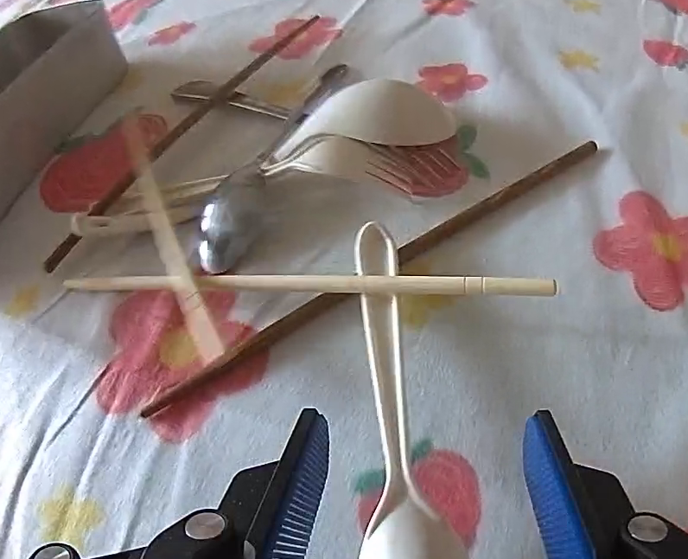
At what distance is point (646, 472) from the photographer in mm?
129

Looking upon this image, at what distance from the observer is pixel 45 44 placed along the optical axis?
33.7cm

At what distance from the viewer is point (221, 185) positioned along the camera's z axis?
214 millimetres

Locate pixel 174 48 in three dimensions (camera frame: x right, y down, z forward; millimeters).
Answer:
(-121, -157, 330)

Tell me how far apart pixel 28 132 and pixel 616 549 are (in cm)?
31.7

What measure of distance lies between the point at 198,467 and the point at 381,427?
60mm

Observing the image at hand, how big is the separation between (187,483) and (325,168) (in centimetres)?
12.1

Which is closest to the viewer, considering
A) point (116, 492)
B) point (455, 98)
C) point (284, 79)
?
point (116, 492)

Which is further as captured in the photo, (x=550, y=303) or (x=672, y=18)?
(x=672, y=18)

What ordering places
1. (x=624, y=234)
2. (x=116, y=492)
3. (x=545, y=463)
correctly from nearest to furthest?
1. (x=545, y=463)
2. (x=116, y=492)
3. (x=624, y=234)

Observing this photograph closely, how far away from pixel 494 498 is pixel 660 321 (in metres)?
0.084

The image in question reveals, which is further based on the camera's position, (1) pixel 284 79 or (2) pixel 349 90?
(1) pixel 284 79

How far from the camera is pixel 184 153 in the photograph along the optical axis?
25.0cm

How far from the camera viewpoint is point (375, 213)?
20.5 cm

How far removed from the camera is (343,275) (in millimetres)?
190

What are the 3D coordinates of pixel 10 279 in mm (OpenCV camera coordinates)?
(-163, -1, 222)

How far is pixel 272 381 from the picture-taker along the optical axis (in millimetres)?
169

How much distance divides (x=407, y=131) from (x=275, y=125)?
7.5cm

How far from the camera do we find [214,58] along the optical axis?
307 mm

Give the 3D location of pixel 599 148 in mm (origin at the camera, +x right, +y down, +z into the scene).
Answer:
(111, -59, 210)

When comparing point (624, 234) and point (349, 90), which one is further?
point (349, 90)

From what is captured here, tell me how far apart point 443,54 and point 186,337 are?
7.84 inches

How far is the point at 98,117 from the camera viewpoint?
292 millimetres
